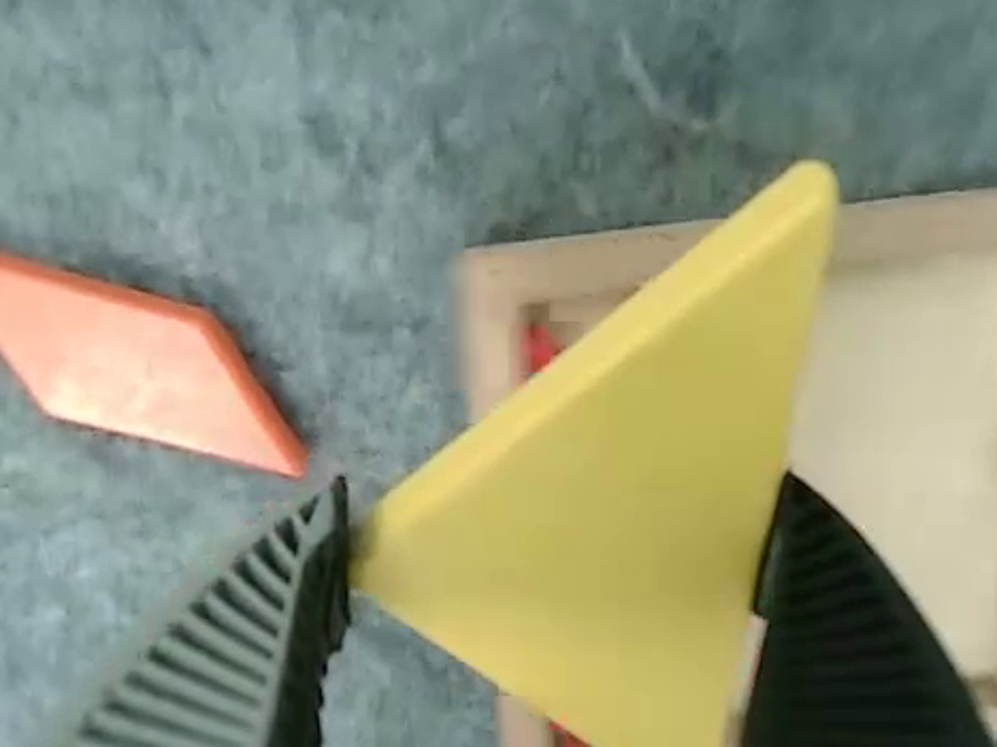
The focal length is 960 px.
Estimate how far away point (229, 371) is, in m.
0.168
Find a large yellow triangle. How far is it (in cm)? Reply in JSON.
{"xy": [620, 494], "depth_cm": 10.8}
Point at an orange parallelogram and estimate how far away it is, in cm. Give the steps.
Location: (120, 358)
Endpoints: (98, 428), (136, 290)
Span in the image = sqrt((136 - 98)**2 + (428 - 290)**2) = 143 px
Real span ~ 2.7 cm
Depth = focal length * real span / span in the image = 960 * 2.7 / 143 = 18.1 cm
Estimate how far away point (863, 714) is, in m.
0.085
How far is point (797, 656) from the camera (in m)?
0.093
